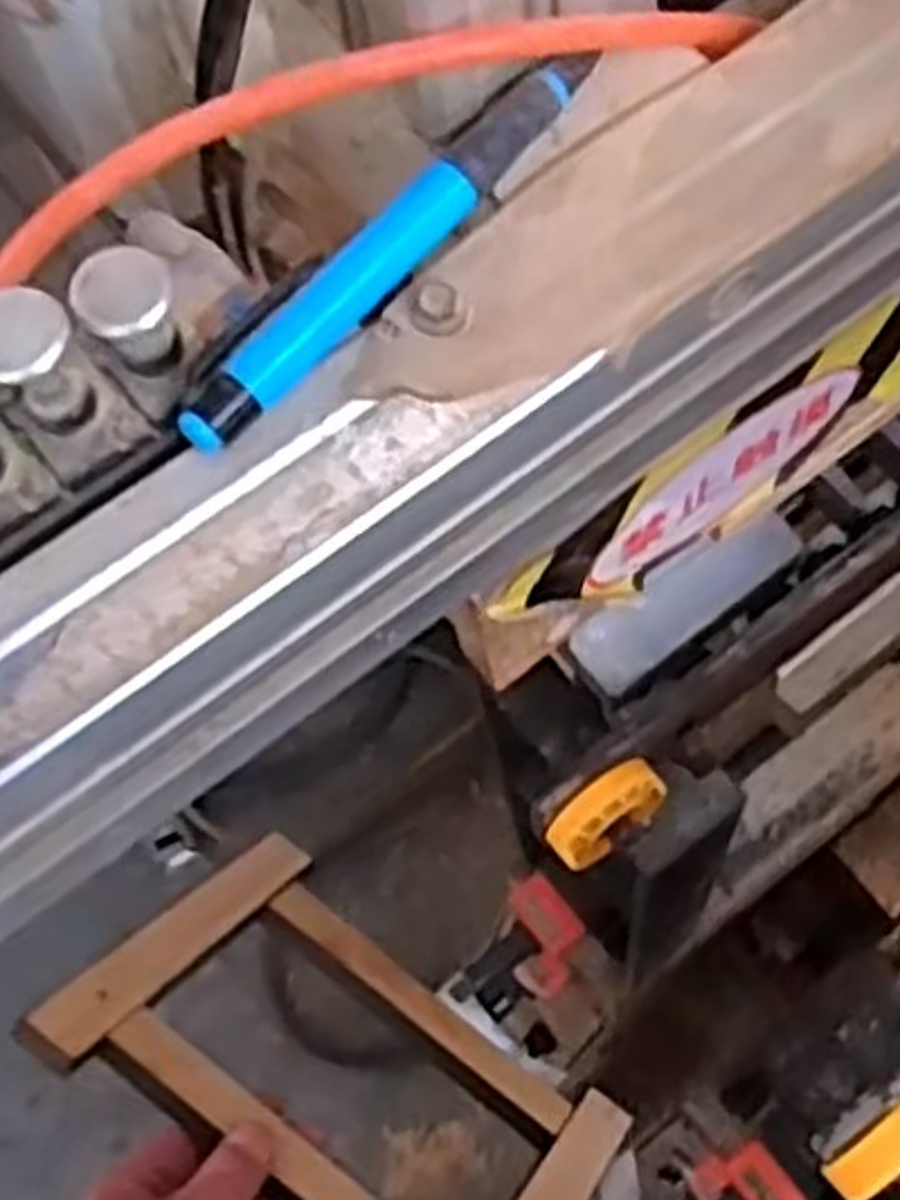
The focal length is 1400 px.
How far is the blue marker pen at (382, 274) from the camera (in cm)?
29.0
